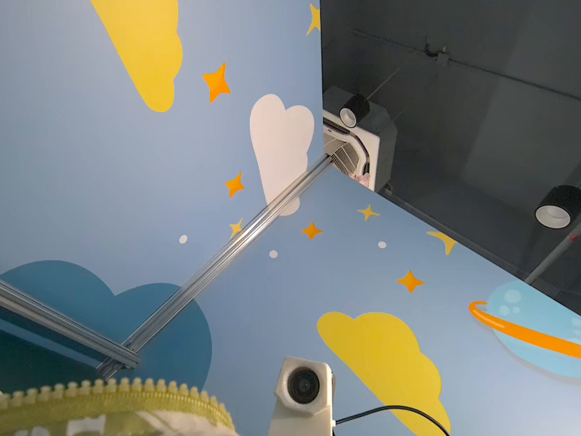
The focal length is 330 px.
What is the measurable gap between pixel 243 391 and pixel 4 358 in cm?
51.2

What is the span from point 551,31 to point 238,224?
7.323 feet

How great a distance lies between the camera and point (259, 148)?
874mm

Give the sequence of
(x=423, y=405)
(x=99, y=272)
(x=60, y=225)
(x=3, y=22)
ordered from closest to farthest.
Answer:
(x=3, y=22) → (x=60, y=225) → (x=99, y=272) → (x=423, y=405)

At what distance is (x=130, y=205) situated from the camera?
2.171 feet

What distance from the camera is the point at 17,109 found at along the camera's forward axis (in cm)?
45.0

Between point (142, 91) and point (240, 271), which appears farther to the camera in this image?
point (240, 271)

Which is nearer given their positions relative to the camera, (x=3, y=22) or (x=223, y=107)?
(x=3, y=22)

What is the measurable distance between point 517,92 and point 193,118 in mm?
2521

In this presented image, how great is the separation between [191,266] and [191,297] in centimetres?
9.0

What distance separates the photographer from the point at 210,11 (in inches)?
23.95

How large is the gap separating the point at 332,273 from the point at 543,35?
7.073 ft

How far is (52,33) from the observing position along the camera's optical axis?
1.470ft

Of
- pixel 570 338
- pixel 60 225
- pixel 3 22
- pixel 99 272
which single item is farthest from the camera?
pixel 570 338

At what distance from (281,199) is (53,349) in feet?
2.37

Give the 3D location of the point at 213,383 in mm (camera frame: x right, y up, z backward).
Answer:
(-199, -401, -782)

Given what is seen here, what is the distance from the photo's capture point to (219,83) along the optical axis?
690mm

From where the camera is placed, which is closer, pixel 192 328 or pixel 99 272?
pixel 99 272

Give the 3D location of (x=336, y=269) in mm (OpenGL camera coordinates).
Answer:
(121, -139, -922)

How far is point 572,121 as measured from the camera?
7.967ft

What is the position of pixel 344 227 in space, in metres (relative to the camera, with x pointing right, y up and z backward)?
(0.148, -0.034, -0.992)

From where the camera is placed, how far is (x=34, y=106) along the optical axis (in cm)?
46.4

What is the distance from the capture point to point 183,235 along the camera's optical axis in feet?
2.70
